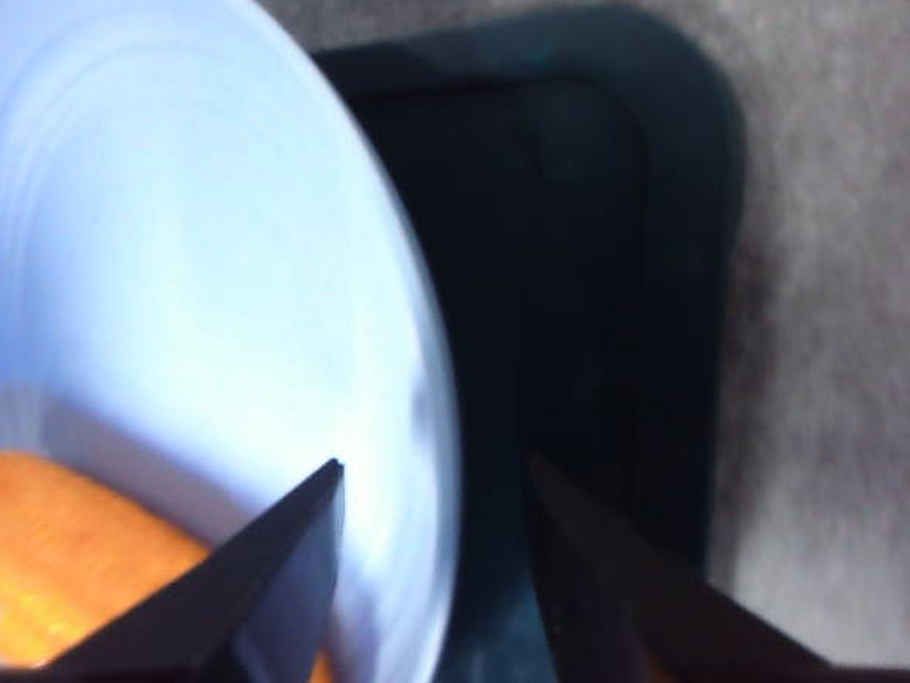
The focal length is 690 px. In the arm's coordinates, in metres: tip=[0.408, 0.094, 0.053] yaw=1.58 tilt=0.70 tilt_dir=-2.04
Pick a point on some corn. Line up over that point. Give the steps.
Corn: at (22, 562)
Where the gripper would land: (455, 471)
Offset right in the picture ~ -0.102 m
Offset up in the picture ~ -0.034 m
Picture right, in the arm's axes = (cos(yaw), sin(yaw)) = (cos(1.58), sin(1.58)) = (-0.009, 1.000)
Picture up, in the arm's axes = (-sin(yaw), cos(yaw)) = (-1.000, -0.009)
Move = offset right * picture right + offset up * picture up = -0.102 * (-0.009, 1.000) + (-0.034) * (-1.000, -0.009) = (0.035, -0.102) m
New position = tip + move = (0.408, 0.094) + (0.035, -0.102) = (0.443, -0.008) m
Length of the move = sqrt(0.035**2 + (-0.102)**2) = 0.108 m
Lined up to begin with (within 0.02 m)? 0.108 >= 0.02, so no
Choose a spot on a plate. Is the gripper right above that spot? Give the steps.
Plate: at (161, 254)
Where the gripper would land: (455, 471)
Offset right in the picture ~ -0.085 m
Offset up in the picture ~ 0.040 m
Picture right, in the arm's axes = (cos(yaw), sin(yaw)) = (cos(1.58), sin(1.58)) = (-0.009, 1.000)
Picture up, in the arm's axes = (-sin(yaw), cos(yaw)) = (-1.000, -0.009)
Move = offset right * picture right + offset up * picture up = -0.085 * (-0.009, 1.000) + 0.040 * (-1.000, -0.009) = (-0.039, -0.085) m
New position = tip + move = (0.408, 0.094) + (-0.039, -0.085) = (0.369, 0.009) m
Length of the move = sqrt((-0.039)**2 + (-0.085)**2) = 0.094 m
Lined up (within 0.02 m)? 0.094 >= 0.02, so no
